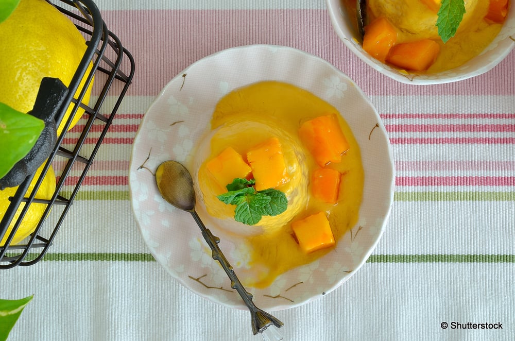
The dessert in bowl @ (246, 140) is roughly 16.2 cm across.
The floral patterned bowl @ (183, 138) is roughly 16.1 cm across.
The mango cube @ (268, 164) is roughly 2.0 cm across.
